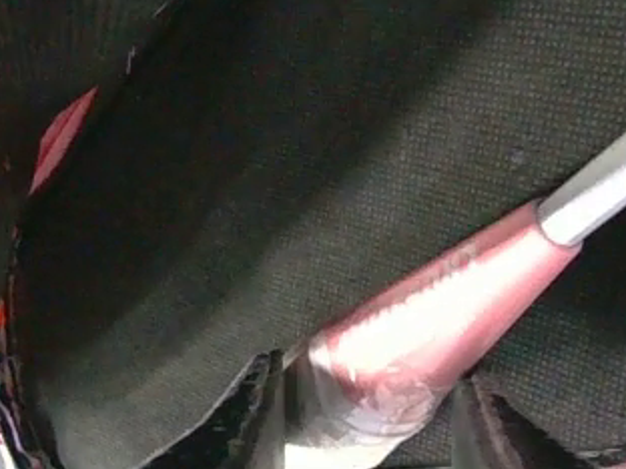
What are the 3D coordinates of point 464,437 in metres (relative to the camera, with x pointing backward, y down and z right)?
(-0.112, 0.027, 0.020)

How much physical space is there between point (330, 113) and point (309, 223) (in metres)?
0.02

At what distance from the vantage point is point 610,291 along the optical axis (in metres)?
0.14

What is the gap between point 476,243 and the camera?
131 millimetres

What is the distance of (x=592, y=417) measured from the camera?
0.489 ft

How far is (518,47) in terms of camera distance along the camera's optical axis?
14.5 cm

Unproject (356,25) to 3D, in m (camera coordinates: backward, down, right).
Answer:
(-0.167, -0.040, 0.009)

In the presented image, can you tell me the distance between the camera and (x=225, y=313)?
0.21m

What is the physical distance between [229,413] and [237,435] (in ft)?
0.04

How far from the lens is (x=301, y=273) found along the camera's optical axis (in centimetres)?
19.0

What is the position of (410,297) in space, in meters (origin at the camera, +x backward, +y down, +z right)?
(-0.136, 0.010, 0.016)

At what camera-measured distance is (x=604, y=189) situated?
119 mm

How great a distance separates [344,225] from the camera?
17.9 cm

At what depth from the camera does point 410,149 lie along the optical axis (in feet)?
0.54
